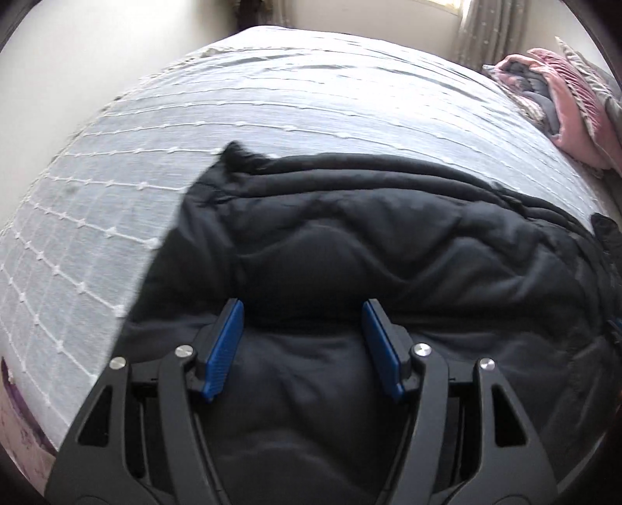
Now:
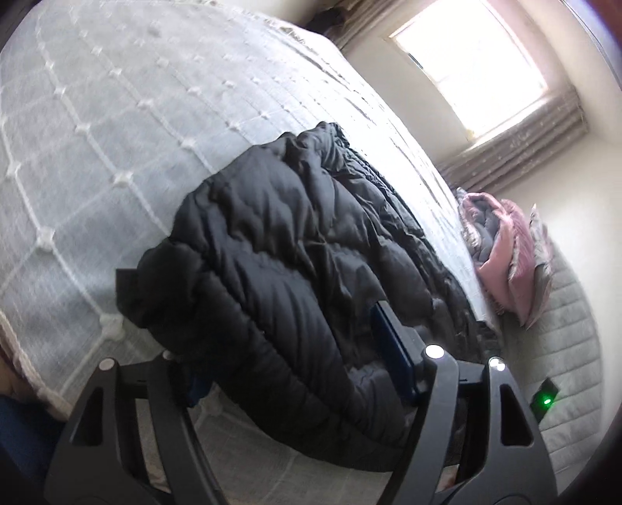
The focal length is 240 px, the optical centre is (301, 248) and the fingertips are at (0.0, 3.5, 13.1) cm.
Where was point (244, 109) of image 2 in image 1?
[161, 204]
